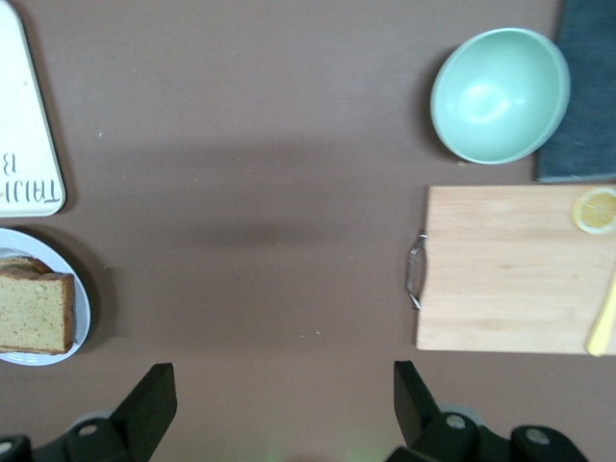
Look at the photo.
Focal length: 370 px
**Question:** find the forward offset of the wooden cutting board at (x=518, y=279) from the fingertips along the gripper's pointing direction
Answer in cm.
**Answer:** 32.1 cm

**Question:** left or right for the wooden cutting board at (x=518, y=279)
**Answer:** Right

